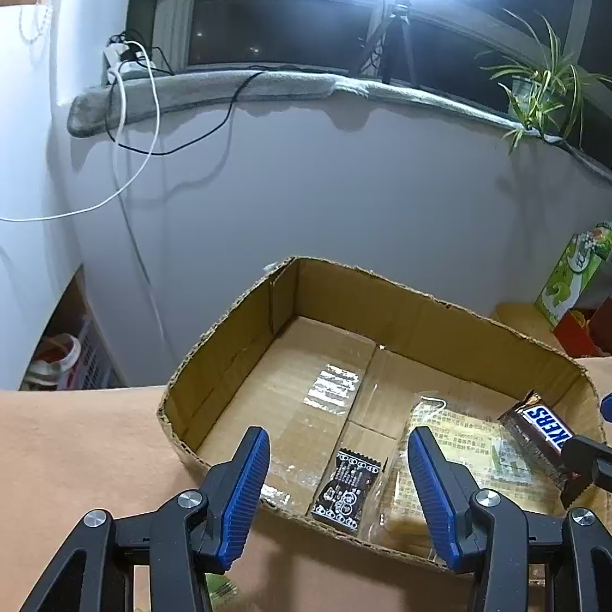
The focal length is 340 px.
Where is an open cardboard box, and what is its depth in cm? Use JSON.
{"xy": [237, 335], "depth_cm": 20.7}
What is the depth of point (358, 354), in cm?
26.3
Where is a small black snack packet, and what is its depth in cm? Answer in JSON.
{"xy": [348, 490], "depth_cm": 18.3}
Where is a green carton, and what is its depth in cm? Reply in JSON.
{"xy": [577, 269], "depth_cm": 66.6}
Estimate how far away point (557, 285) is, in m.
0.74
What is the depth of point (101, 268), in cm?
51.9
